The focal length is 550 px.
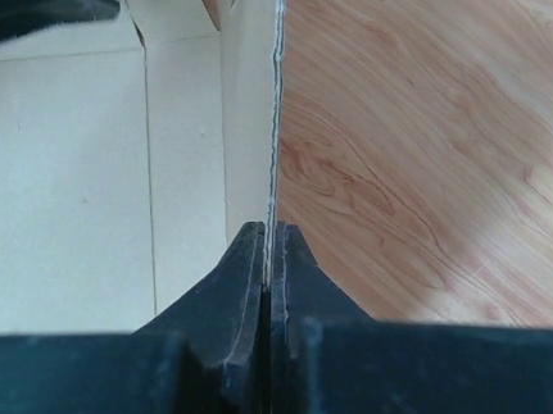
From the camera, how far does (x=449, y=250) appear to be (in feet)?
1.07

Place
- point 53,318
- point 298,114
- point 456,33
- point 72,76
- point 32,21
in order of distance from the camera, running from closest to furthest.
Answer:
1. point 32,21
2. point 456,33
3. point 298,114
4. point 72,76
5. point 53,318

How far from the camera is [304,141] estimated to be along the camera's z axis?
0.34 meters

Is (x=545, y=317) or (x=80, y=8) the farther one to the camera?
(x=545, y=317)

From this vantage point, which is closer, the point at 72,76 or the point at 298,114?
the point at 298,114

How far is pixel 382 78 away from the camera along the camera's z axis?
0.32 meters

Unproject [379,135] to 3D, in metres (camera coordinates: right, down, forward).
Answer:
(0.061, -0.043, 0.326)

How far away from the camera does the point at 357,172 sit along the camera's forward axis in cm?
33.2

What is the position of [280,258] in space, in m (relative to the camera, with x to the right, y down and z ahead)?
(0.001, 0.010, 0.113)

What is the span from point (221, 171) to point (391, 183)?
10.7 centimetres

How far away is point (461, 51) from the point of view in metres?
0.31

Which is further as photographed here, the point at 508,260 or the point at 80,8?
the point at 508,260

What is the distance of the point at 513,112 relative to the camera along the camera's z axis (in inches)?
12.14

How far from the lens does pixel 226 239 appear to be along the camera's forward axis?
355 millimetres

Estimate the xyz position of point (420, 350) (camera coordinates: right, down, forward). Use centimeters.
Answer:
(0.9, 0.9, 3.4)

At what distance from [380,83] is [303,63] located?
48 mm

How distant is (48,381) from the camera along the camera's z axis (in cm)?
3.3

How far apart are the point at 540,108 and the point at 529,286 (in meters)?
0.10

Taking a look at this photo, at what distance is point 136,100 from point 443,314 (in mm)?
235

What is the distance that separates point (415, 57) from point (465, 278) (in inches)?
5.23

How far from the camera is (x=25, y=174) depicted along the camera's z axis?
1.260ft

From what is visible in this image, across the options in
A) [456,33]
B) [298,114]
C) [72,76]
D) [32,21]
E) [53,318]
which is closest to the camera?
[32,21]
